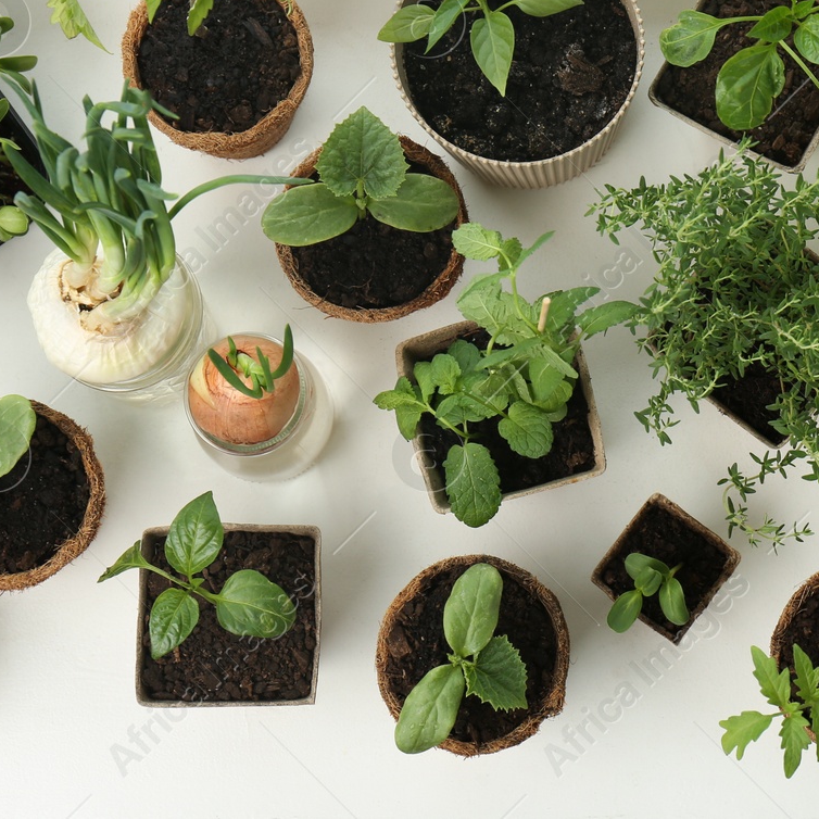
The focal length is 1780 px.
Query: Please compute the straight-line distance between the round coir pot at (435, 645) and pixel (326, 590).
Result: roughly 6.9 cm
Query: How much distance separates the camera from the round coir pot at (435, 645)?
Result: roughly 77.8 cm
Query: Work out how far pixel (167, 340) is from the camera's viewpoint.
Result: roughly 77.2 cm
Query: Where along the depth axis is the glass jar at (286, 441), counting from the camera?
Result: roughly 78.5 cm
Query: Tell me the distance from the viewpoint to pixel (621, 519).
Result: roughly 82.3 cm
Query: Estimate depth: pixel (679, 89).
Result: roughly 81.7 cm
Query: Find the distance between pixel (326, 590) and the camera.
Result: roughly 81.6 cm
